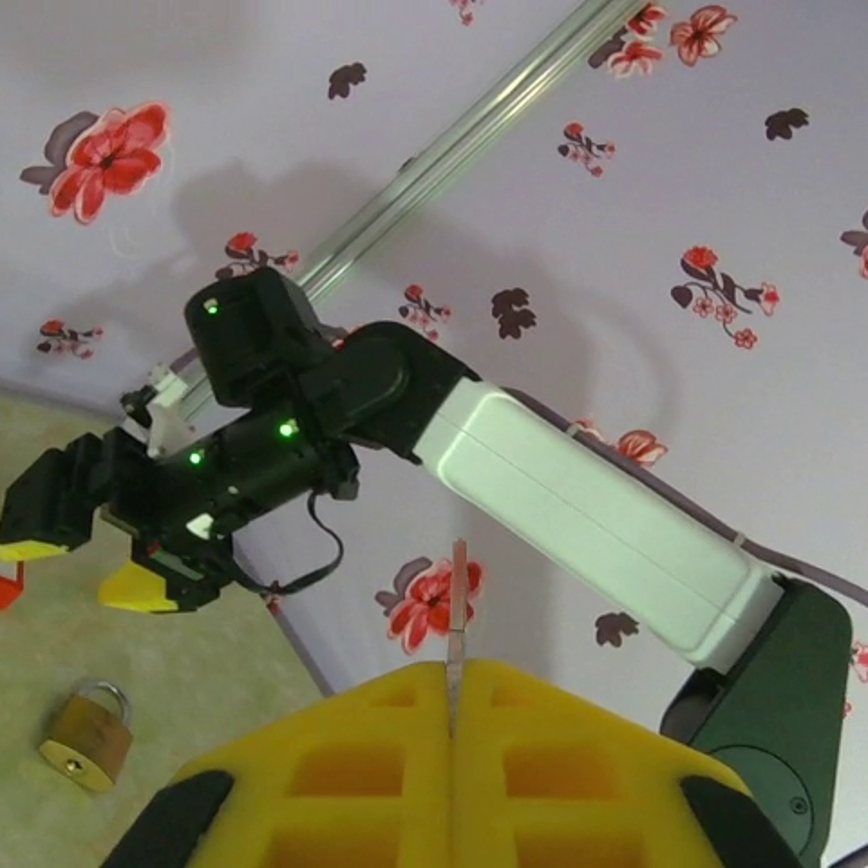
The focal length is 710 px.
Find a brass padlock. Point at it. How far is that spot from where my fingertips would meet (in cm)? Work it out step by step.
Where the fingertips would meet: pixel (453, 655), depth: about 9.5 cm
Brass padlock: pixel (89, 740), depth: about 41.2 cm
Forward = object depth - fingertip depth = 41.2 - 9.5 = 31.7 cm
Right of the fingertips: about -20.9 cm
Down from the fingertips: about 15.0 cm
Total distance = sqrt(forward^2 + right^2 + down^2) = sqrt(31.7^2 + (-20.9)^2 + 15.0^2) = 40.8 cm
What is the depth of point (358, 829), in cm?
5.8
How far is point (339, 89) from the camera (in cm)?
64.7
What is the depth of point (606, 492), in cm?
33.3
